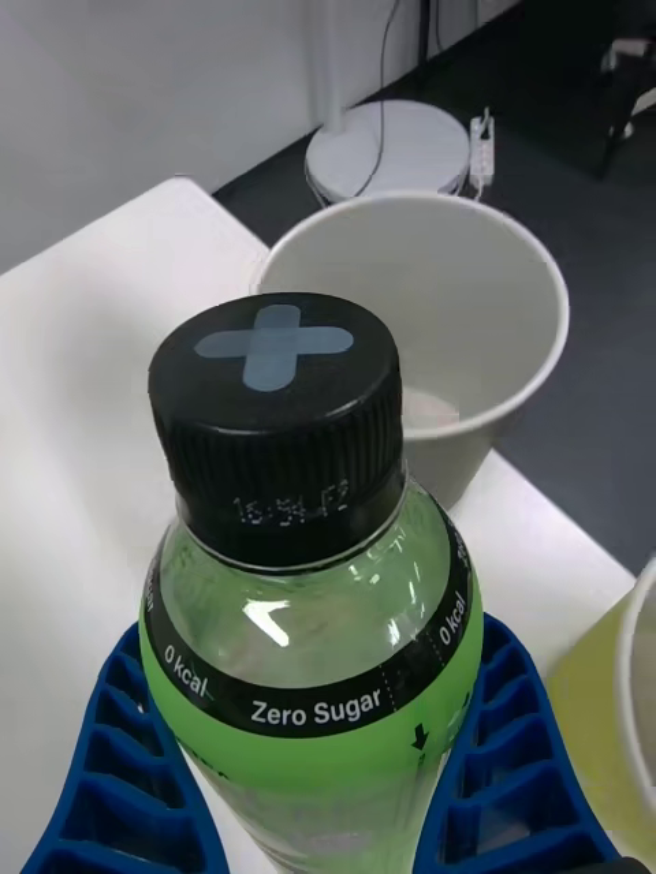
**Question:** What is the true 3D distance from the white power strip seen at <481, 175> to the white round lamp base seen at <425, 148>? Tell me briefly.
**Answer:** Around 229 millimetres, point to point.

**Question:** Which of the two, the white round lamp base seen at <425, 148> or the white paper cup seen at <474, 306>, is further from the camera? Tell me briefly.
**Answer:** The white round lamp base, it's more distant.

